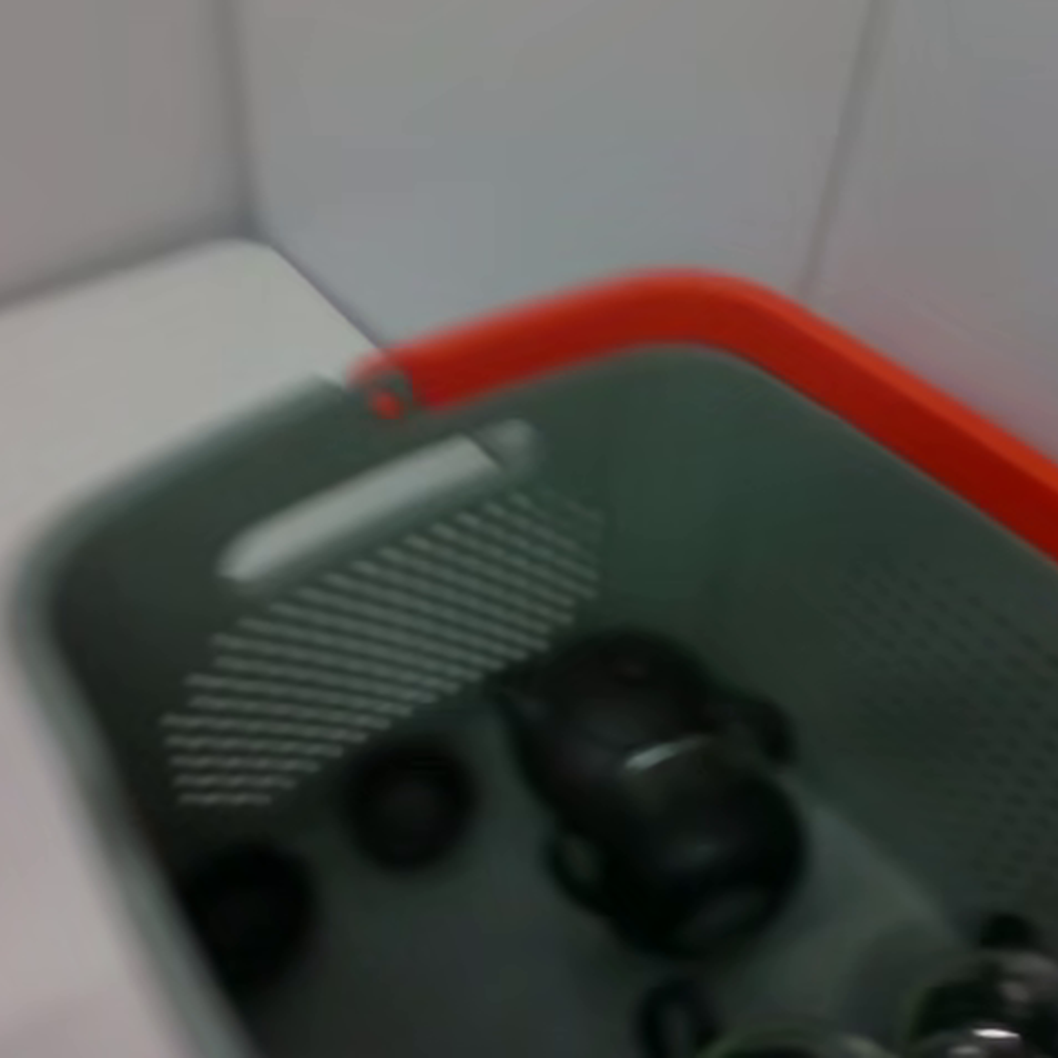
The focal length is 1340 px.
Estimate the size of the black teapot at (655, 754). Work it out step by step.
Actual span ~ 11.9 cm
Opposite edges: (619, 632), (714, 951)
Span in the image = sqrt((714 - 619)**2 + (951 - 632)**2) = 333 px
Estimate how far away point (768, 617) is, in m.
0.492
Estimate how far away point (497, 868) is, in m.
0.485
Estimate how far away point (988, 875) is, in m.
0.458
